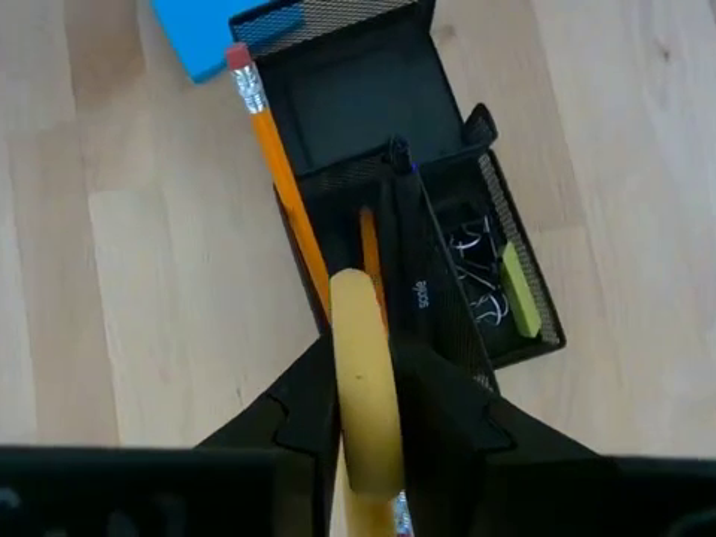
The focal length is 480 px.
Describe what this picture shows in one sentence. A wrist or gripper camera looks down at a black mesh desk organizer holding stationery on a light wood surface, with a yellow object in the foreground by the gripper and something blue at the top.
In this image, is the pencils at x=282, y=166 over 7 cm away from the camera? yes
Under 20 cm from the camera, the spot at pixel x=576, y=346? no
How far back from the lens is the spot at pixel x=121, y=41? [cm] 28.9 cm
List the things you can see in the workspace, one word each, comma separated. pencils, organizer, pen, clips, eraser, table
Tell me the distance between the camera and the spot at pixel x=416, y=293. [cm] 20.0 cm
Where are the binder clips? They're in the right-hand compartment of the black mesh organizer.
